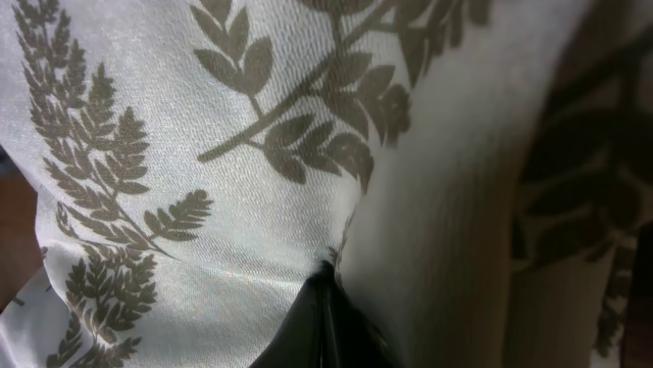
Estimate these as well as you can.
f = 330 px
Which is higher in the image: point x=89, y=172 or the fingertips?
point x=89, y=172
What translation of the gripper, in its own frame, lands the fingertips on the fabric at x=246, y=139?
left: 2.1 centimetres, then up: 4.4 centimetres, then forward: 1.7 centimetres
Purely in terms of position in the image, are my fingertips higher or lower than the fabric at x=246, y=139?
lower
